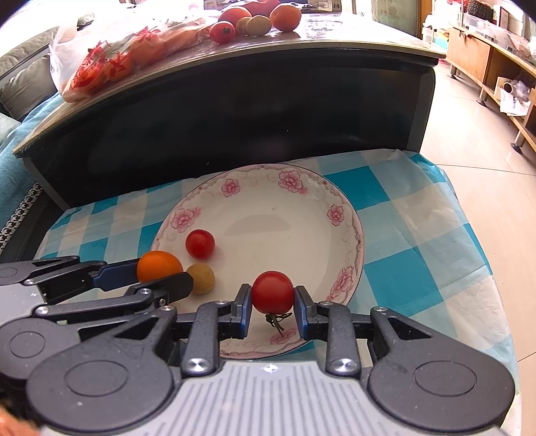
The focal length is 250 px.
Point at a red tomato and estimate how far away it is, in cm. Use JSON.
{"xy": [200, 241], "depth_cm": 20.3}
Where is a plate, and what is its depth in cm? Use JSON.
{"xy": [274, 217], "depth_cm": 22.8}
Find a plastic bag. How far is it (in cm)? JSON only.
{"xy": [99, 55], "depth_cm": 17.9}
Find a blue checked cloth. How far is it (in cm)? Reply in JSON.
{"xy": [427, 267], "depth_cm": 17.6}
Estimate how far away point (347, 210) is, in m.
0.188
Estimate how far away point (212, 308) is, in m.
0.094
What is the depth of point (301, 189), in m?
0.225
